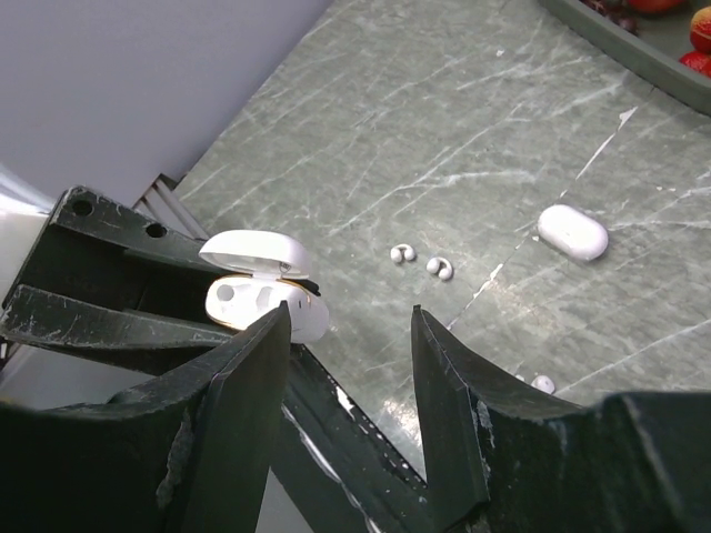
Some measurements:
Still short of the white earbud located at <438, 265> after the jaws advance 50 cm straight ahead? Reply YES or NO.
NO
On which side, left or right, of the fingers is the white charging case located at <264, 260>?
left
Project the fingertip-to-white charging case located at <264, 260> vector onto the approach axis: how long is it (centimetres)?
~3.1 cm
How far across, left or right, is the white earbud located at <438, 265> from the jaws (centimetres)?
right: 8.4 cm
